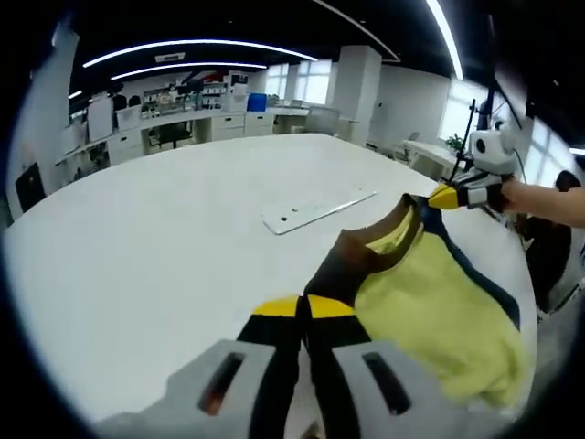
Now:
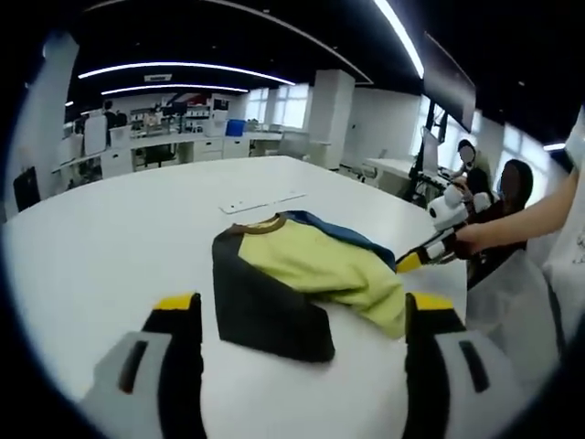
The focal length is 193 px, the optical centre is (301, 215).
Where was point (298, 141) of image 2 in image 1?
[327, 117]
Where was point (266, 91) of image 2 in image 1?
[286, 66]
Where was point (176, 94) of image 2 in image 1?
[191, 73]
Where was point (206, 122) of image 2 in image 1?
[224, 97]
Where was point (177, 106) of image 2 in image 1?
[193, 84]
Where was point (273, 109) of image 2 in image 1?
[294, 85]
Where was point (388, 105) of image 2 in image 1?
[416, 85]
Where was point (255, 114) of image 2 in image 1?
[275, 90]
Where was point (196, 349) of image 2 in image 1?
on the gripper
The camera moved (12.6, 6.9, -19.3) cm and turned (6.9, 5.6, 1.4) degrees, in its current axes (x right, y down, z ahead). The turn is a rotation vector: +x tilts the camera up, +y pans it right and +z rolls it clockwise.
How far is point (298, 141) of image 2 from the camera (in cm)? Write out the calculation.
Same point in image 1: (327, 117)
Lens distortion: too large to triangulate
Depth by eye ≈ 274.5 cm
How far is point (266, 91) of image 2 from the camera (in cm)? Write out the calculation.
Same point in image 1: (286, 66)
Lens distortion: too large to triangulate
Depth by eye ≈ 605.9 cm
